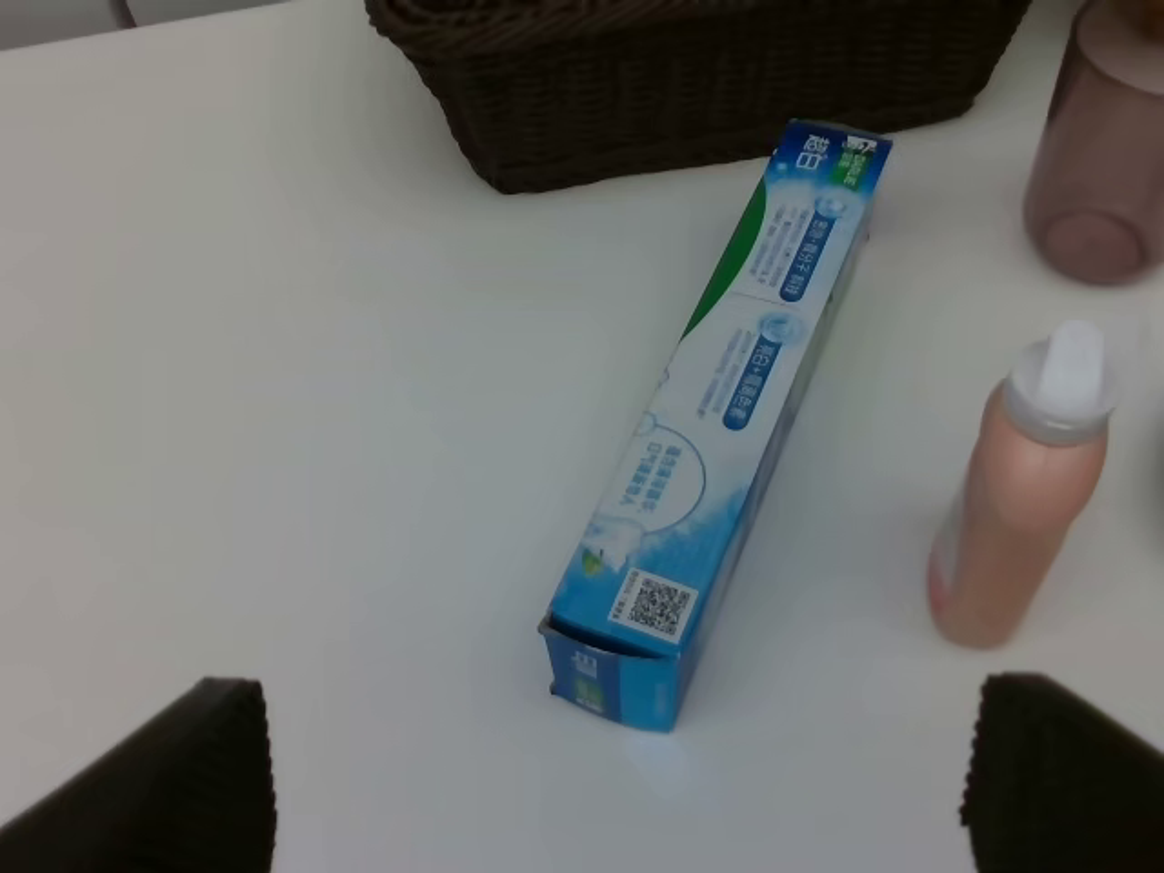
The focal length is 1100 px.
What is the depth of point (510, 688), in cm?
36.4
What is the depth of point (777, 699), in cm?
35.8
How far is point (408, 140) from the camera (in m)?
0.52
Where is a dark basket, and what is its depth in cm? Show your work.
Pixel: (559, 91)
Endpoints: (435, 96), (975, 96)
Span in the image = 975 − 435 = 540 px
True span ≈ 24.0 cm
Depth = focal length × true span / span in the image = 1100 × 24.0 / 540 = 48.9 cm
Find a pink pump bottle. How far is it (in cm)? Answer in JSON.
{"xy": [1037, 462], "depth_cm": 29.3}
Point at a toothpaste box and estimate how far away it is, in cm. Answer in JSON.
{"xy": [628, 622], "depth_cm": 31.1}
